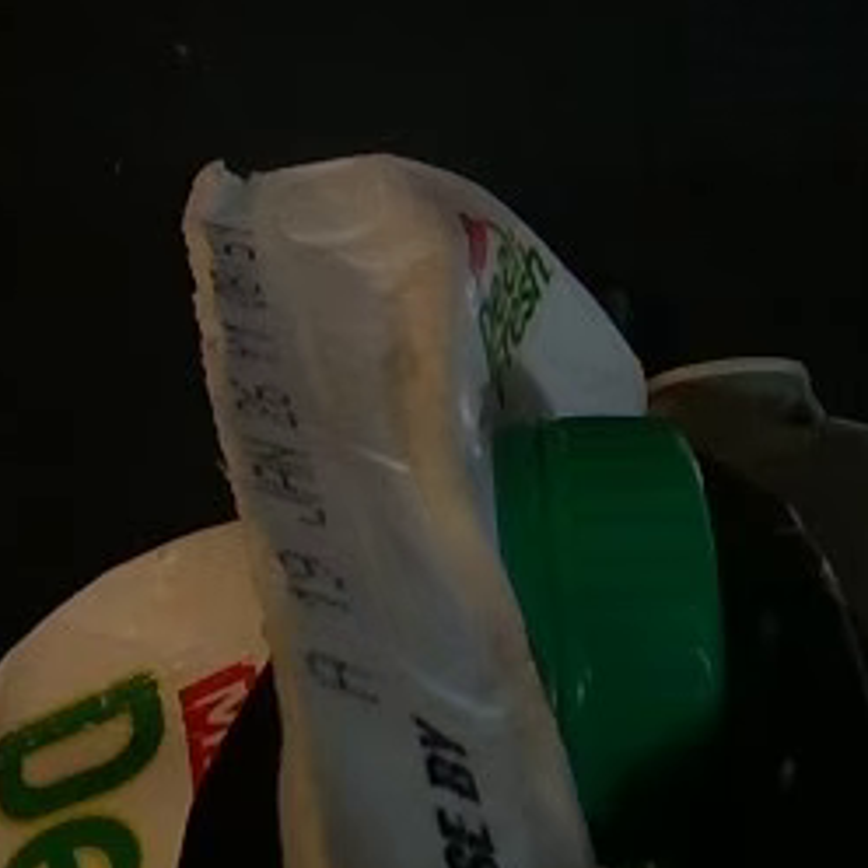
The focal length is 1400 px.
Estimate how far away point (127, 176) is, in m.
0.594
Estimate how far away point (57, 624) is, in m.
0.138
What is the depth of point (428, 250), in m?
0.089
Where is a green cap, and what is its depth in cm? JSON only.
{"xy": [600, 502], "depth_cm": 8.6}
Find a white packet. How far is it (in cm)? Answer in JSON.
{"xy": [110, 705], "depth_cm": 12.2}
